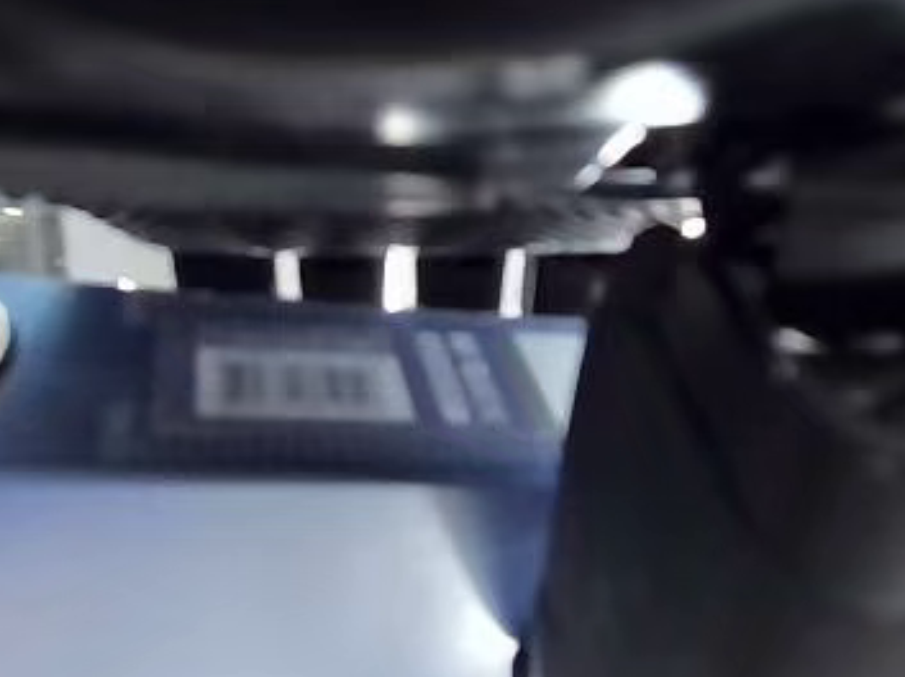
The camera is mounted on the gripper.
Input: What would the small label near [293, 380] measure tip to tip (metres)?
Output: 0.021 m
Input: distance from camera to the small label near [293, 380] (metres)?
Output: 0.076 m
